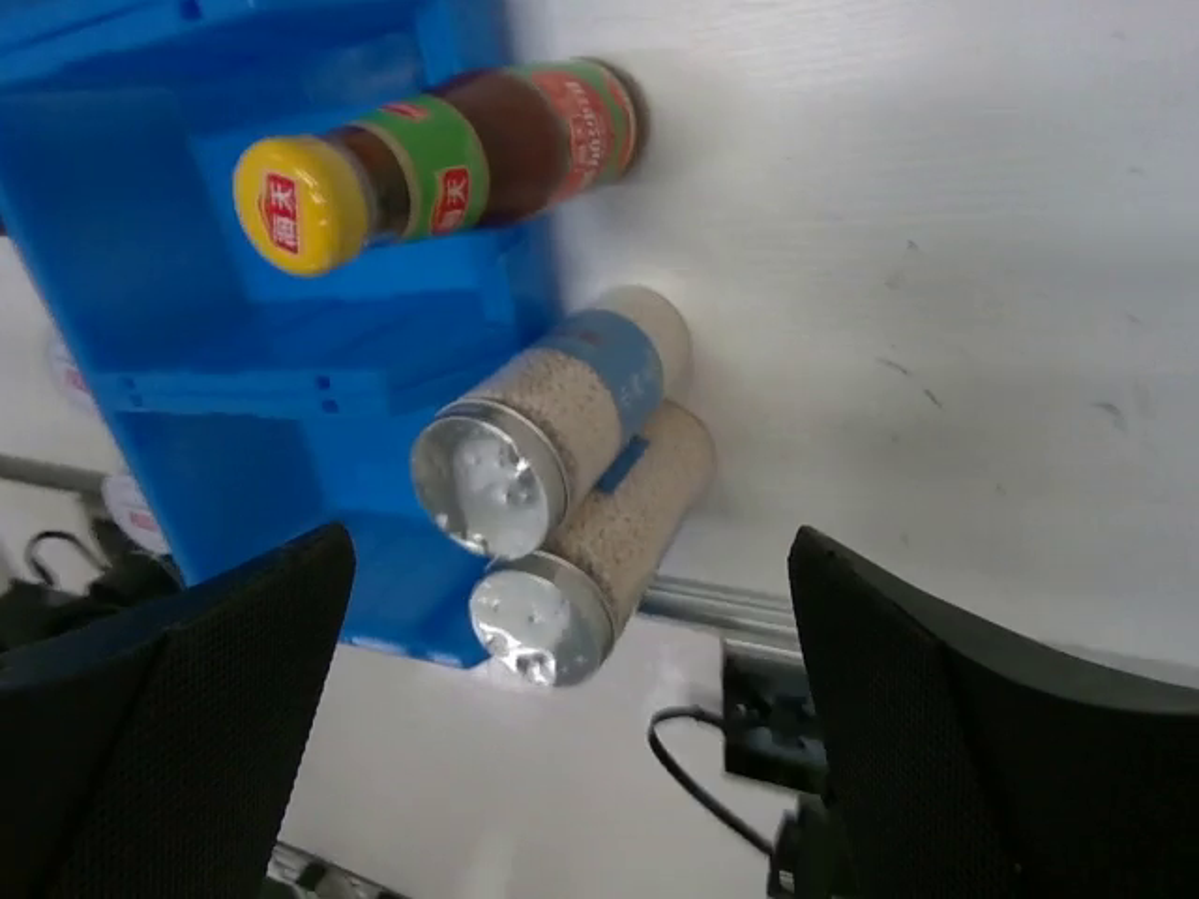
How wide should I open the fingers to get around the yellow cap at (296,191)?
1.3 inches, roughly.

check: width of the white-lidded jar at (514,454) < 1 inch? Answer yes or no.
no

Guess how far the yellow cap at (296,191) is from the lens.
Depth: 6.9 inches.

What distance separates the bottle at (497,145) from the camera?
8.9 inches or so.

